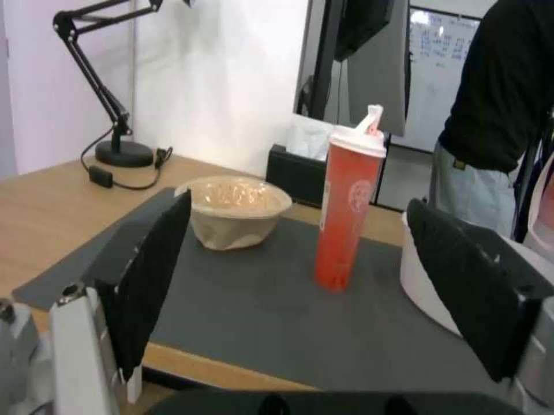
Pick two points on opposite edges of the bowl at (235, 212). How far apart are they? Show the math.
Physical span ~ 13.0 cm
Edge pixels: (230, 176), (240, 247)
Apparent span = sqrt((240 - 230)**2 + (247 - 176)**2) = 72 px
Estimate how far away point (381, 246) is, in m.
0.644
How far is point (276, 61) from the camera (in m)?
0.881
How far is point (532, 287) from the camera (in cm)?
7.3
